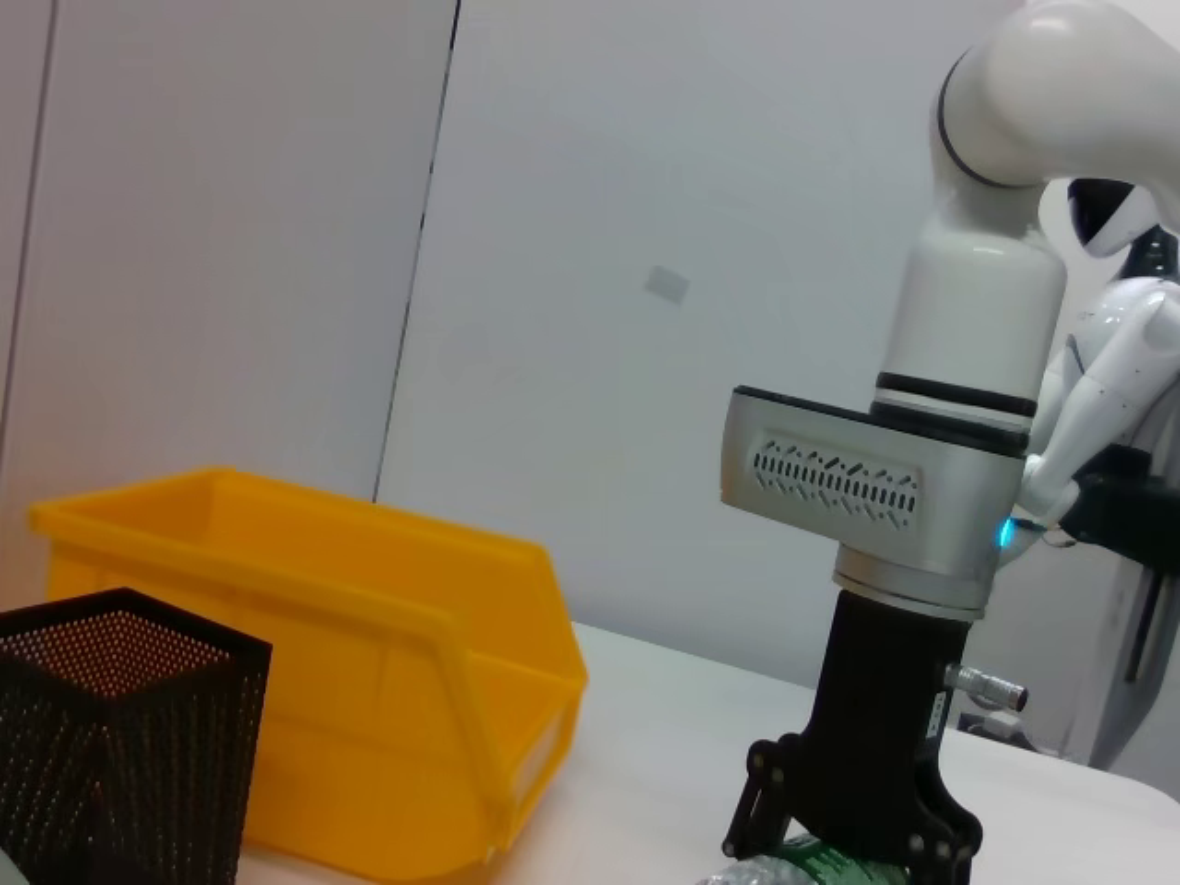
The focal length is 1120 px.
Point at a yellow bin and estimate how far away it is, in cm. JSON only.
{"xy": [294, 666], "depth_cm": 44.1}
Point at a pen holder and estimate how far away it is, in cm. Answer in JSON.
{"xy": [122, 755], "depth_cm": 33.2}
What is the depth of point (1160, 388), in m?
1.82
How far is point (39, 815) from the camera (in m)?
0.34
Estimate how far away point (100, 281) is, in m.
0.54
